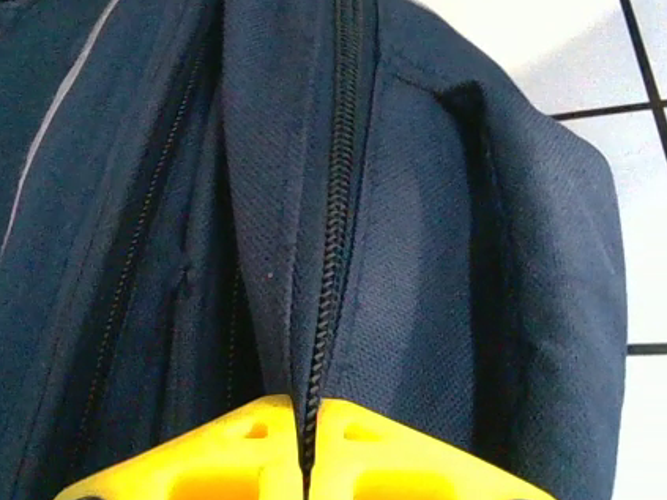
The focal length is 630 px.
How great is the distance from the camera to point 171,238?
5.47 inches

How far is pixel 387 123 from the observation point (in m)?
0.132

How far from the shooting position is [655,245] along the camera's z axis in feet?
0.736

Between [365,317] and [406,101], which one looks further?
[406,101]

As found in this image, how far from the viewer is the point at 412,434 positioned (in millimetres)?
83

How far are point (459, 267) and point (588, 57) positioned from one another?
0.615 feet

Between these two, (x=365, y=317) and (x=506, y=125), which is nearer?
(x=365, y=317)

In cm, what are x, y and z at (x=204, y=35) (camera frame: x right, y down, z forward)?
(-3.4, -5.6, 15.7)

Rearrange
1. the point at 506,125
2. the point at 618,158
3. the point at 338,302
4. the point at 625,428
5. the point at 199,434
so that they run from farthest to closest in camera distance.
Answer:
1. the point at 618,158
2. the point at 625,428
3. the point at 506,125
4. the point at 338,302
5. the point at 199,434

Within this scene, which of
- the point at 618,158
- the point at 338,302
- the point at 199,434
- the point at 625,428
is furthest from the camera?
the point at 618,158

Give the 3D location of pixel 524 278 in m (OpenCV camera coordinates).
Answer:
(0.035, 0.005, 0.119)

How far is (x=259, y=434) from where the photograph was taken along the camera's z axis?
0.271ft

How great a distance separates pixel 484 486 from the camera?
2.76 inches

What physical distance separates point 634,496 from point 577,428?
10.5 cm

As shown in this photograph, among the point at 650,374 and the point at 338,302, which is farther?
the point at 650,374

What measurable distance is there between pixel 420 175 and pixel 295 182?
0.111 feet

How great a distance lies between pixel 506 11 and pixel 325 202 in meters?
0.231

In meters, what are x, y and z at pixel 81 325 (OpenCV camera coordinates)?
(-0.055, 0.017, 0.134)

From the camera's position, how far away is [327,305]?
100 millimetres

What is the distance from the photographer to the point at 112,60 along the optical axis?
0.534 feet

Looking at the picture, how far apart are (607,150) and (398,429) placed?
0.201 meters

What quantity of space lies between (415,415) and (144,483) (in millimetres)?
57

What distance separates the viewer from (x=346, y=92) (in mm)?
122
